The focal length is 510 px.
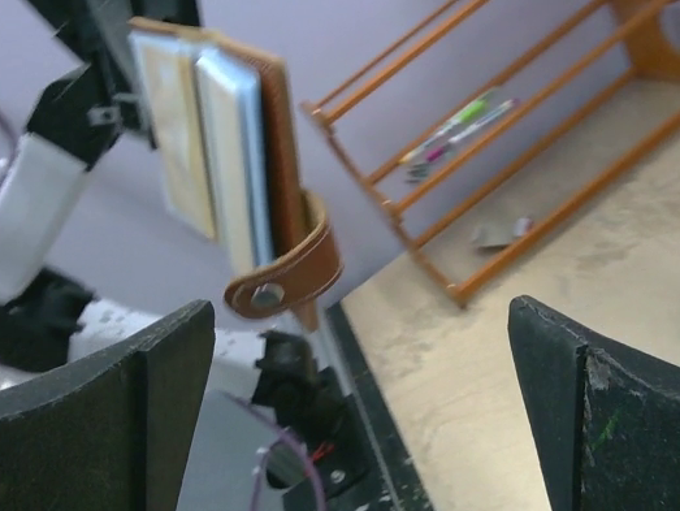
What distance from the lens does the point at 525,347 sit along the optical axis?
13.2 centimetres

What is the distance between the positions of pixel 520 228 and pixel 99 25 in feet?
1.827

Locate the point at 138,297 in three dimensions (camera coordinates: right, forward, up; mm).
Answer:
(-329, 847, -68)

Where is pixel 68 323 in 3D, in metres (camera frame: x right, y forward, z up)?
(-0.269, 0.515, -0.067)

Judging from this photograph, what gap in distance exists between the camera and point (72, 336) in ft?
1.694

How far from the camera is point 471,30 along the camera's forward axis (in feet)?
2.482

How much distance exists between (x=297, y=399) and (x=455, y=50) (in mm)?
558

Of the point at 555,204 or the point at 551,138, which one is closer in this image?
the point at 555,204

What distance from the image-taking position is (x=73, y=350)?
0.519 metres

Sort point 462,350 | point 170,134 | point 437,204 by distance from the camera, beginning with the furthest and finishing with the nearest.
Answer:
point 437,204 > point 462,350 > point 170,134

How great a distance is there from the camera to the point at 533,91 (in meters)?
0.779

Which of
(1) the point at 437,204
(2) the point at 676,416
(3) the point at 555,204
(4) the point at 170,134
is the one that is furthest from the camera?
(1) the point at 437,204

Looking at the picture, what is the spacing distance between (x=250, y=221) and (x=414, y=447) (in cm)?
47.0

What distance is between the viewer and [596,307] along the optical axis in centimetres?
54.9

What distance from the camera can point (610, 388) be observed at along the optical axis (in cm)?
8.6

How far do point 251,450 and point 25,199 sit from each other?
44.7 centimetres

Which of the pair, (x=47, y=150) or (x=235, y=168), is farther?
(x=47, y=150)

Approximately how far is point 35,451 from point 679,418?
8.8 centimetres

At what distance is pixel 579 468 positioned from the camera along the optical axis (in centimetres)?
10.0

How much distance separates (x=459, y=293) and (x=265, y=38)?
44.3cm

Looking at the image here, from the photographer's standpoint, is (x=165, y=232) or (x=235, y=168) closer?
(x=235, y=168)

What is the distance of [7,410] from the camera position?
0.071 m

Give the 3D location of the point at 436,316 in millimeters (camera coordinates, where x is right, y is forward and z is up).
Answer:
(133, 698, -84)
